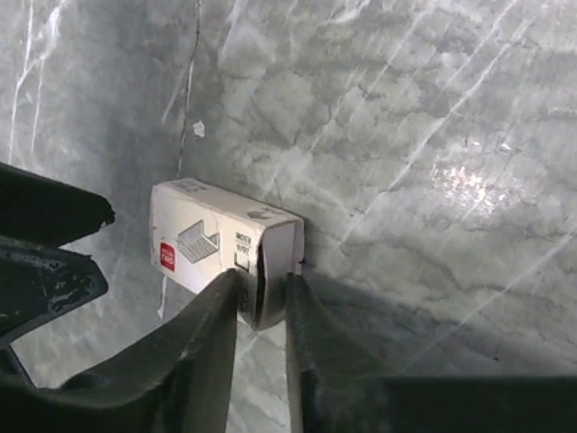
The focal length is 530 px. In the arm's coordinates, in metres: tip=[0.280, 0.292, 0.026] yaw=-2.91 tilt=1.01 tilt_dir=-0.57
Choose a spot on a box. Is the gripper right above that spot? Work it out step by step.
Box: pixel (208, 231)
Spot straight below the gripper: (259, 286)
Error right in the image ≈ -0.016 m
Error up in the image ≈ 0.014 m
Image right, in the arm's axes = (cos(yaw), sin(yaw)) = (cos(-2.91), sin(-2.91)) = (-0.973, -0.230)
Image up, in the arm's axes = (-sin(yaw), cos(yaw)) = (0.230, -0.973)
Move = error right × image right + error up × image up = -0.016 × (-0.973, -0.230) + 0.014 × (0.230, -0.973) = (0.019, -0.010) m
New position = tip + move = (0.280, 0.292) + (0.019, -0.010) = (0.299, 0.282) m
Distance to move = √(0.019² + (-0.010)²) = 0.021 m
Lined up (within 0.02 m)? 0.021 ≥ 0.02, so no
